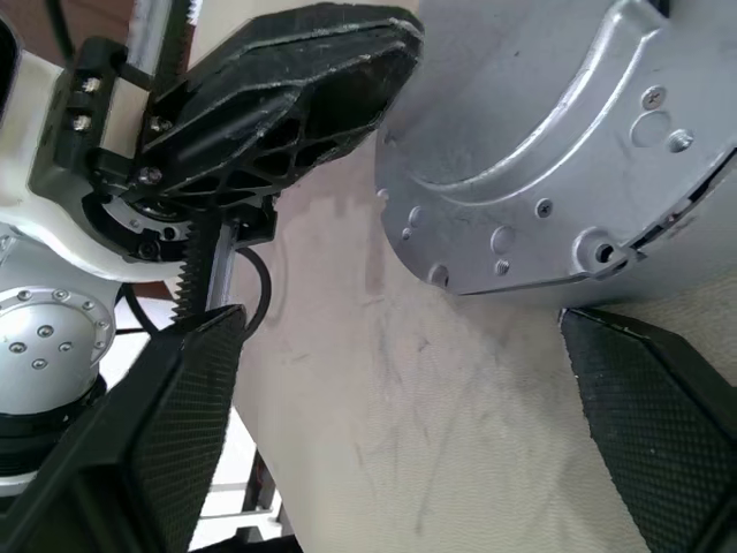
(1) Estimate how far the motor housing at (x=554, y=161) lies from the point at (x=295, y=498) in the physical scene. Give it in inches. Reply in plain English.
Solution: The straight-line distance between the point at (x=295, y=498) and the motor housing at (x=554, y=161) is 6.9 inches.
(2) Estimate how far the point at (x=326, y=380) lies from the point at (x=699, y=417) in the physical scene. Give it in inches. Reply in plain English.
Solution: The straight-line distance between the point at (x=699, y=417) and the point at (x=326, y=380) is 5.6 inches.
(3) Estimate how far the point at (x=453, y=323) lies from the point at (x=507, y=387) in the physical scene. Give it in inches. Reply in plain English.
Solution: The straight-line distance between the point at (x=507, y=387) and the point at (x=453, y=323) is 1.0 inches.
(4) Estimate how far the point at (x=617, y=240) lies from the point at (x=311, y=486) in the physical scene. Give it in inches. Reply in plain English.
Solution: The straight-line distance between the point at (x=311, y=486) and the point at (x=617, y=240) is 6.3 inches.
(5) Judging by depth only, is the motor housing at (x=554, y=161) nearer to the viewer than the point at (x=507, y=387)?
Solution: Yes.
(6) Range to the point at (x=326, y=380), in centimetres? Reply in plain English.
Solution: The distance between the lens and the point at (x=326, y=380) is 18.7 centimetres.
